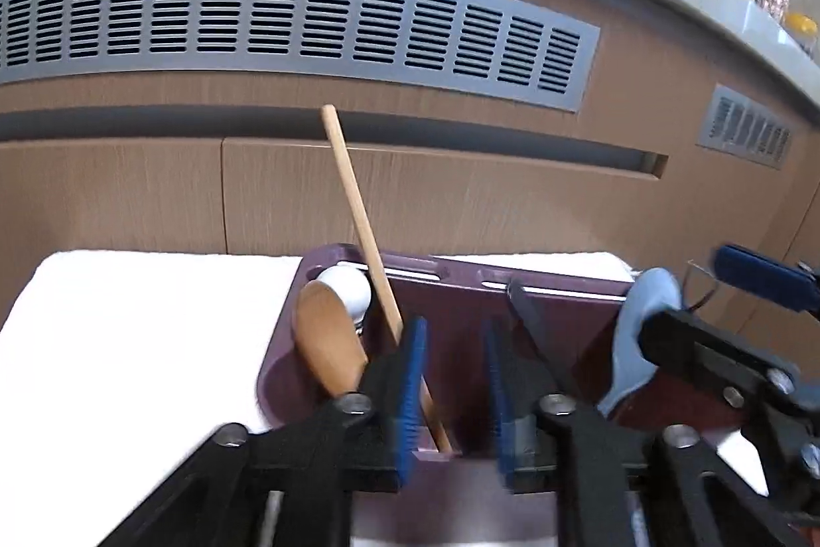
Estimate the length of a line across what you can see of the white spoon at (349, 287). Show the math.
True size ≈ 2.0 cm
Edges: (332, 266), (367, 309)
Size in pixels = sqrt((367 - 332)^2 + (309 - 266)^2) = 55 px
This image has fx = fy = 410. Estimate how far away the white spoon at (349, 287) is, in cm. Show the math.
Distance = focal length * true size / size in pixels = 410 * 2.0 / 55 = 14.9 cm
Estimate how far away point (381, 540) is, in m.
0.140
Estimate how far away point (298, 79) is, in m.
0.258
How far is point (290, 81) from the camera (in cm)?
25.7
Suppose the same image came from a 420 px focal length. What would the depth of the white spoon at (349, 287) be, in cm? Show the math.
Distance = focal length * true size / size in pixels = 420 * 2.0 / 55 = 15.3 cm
